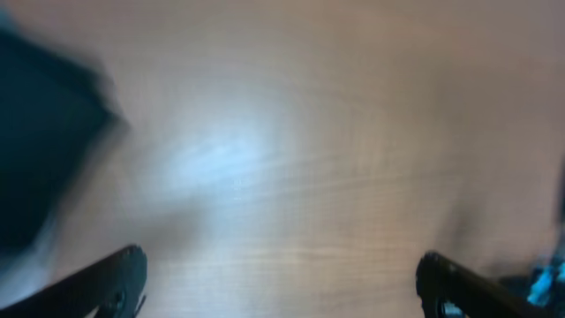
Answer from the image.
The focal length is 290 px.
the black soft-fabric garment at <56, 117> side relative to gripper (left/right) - Left
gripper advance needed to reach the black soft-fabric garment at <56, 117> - 7.2 inches
